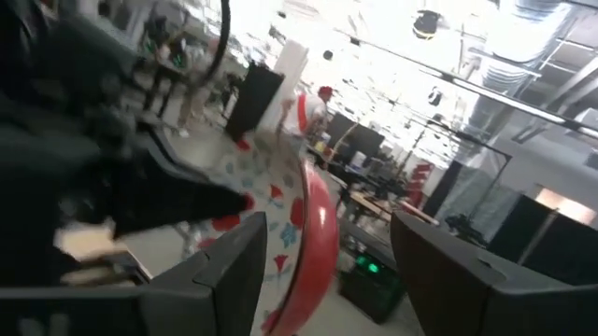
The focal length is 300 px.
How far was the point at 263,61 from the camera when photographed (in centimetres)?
512.5

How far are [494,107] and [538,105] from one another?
0.445 meters

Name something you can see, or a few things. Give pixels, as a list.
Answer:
- bowl (301, 245)

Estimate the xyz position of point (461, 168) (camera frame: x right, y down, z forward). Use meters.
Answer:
(1.937, -0.025, 3.646)

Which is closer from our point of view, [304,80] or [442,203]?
[442,203]

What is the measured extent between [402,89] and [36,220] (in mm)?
4442

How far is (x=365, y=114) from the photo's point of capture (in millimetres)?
4315

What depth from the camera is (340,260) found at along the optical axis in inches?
132.05

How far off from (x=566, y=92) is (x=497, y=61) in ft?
2.862

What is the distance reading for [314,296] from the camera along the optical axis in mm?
154

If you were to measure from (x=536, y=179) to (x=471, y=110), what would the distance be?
3.949 ft

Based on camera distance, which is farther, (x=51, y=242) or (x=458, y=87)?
(x=458, y=87)

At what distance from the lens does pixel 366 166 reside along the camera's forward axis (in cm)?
346.1

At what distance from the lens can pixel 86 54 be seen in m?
0.168

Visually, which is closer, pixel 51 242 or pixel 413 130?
pixel 51 242

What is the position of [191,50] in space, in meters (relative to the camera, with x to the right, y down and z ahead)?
(-1.673, -1.831, 4.622)

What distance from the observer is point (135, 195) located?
178 mm

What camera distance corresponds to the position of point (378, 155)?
3498 millimetres
